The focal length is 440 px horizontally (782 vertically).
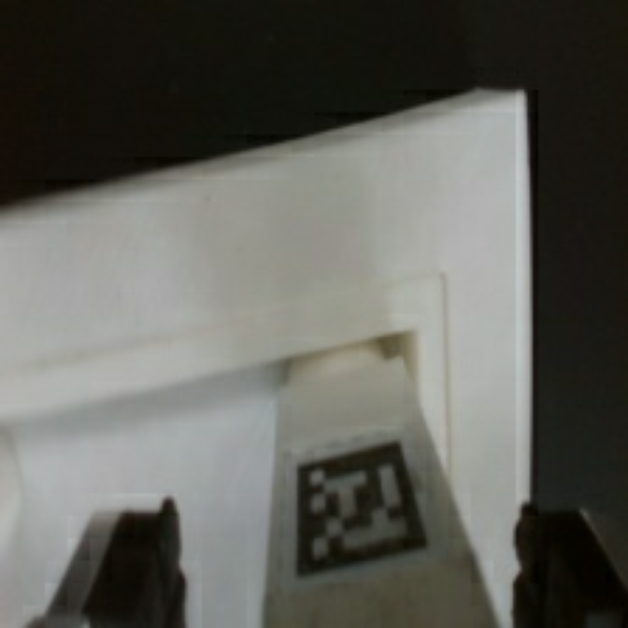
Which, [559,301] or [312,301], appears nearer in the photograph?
[312,301]

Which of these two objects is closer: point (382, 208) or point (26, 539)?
point (382, 208)

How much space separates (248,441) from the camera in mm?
139

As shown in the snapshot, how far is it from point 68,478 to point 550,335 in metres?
0.152

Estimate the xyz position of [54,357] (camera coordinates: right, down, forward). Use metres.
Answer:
(-0.062, 0.006, 0.104)

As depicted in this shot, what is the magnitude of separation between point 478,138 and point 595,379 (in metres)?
0.074

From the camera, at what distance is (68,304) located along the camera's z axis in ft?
0.338

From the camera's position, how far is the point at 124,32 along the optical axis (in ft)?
0.393

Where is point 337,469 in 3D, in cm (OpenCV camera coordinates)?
(0.4, 1.8, 8.7)

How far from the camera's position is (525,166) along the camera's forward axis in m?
0.104

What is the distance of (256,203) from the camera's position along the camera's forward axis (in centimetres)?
10.2

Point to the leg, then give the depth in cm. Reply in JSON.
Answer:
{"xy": [365, 514], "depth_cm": 7.7}

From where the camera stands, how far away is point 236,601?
147 millimetres

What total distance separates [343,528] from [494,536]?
2.40 inches

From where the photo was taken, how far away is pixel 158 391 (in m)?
0.135

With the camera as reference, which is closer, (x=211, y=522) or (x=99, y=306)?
(x=99, y=306)

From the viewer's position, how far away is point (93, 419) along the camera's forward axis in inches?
5.32

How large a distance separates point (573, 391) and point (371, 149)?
3.47 inches
